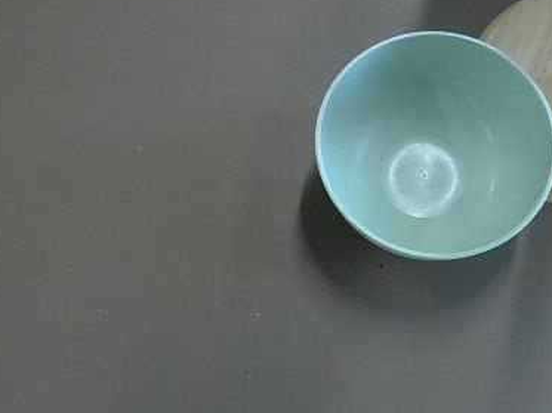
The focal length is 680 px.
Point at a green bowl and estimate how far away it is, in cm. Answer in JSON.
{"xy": [438, 141], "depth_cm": 42.4}
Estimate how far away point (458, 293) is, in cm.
41.6
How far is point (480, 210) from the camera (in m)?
0.407
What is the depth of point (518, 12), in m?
0.448
